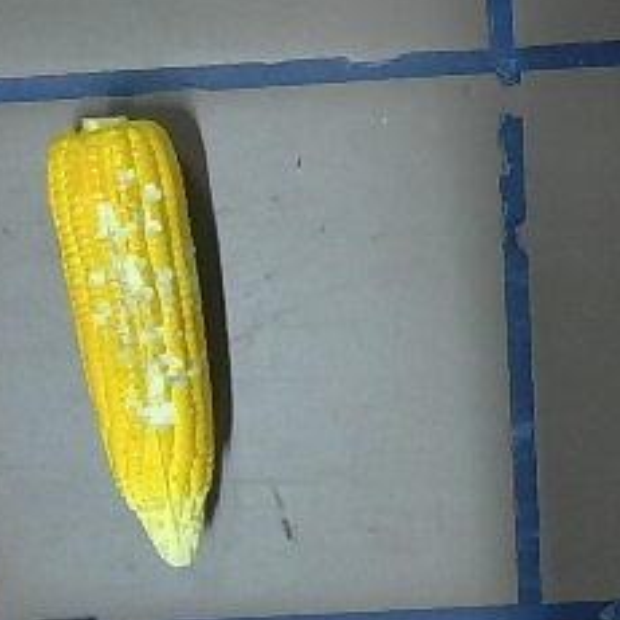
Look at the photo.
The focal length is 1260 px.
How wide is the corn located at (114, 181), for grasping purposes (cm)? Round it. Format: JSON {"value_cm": 5}
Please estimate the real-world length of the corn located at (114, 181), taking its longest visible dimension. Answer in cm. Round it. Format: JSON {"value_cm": 18}
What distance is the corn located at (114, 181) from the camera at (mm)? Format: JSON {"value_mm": 461}
